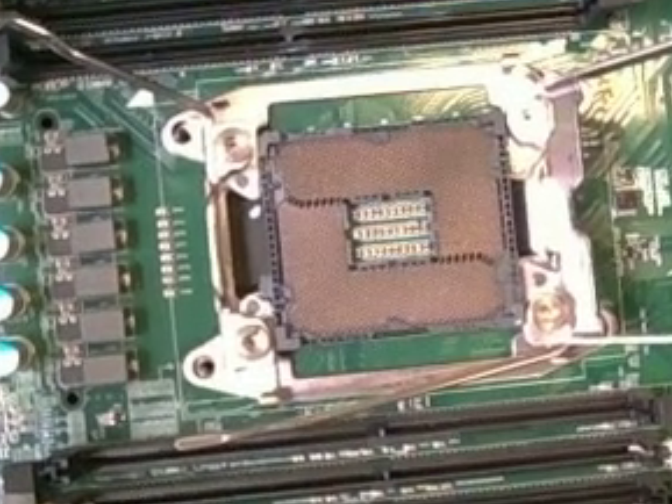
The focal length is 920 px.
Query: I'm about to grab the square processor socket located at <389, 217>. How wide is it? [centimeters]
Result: 5.8cm
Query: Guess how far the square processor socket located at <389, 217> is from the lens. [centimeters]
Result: 22.0cm
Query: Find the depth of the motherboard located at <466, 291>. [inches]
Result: 8.6in
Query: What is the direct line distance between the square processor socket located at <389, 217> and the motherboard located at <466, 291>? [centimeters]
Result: 2.6cm
